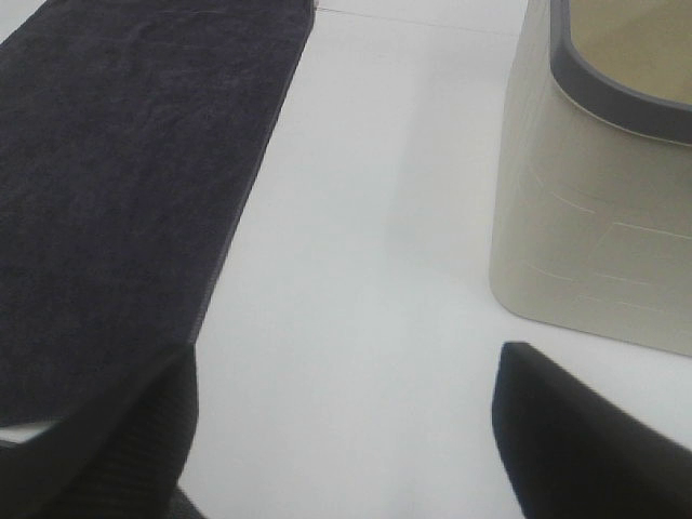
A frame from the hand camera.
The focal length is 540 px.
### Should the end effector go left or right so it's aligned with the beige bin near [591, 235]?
right

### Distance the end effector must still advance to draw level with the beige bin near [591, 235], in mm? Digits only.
207

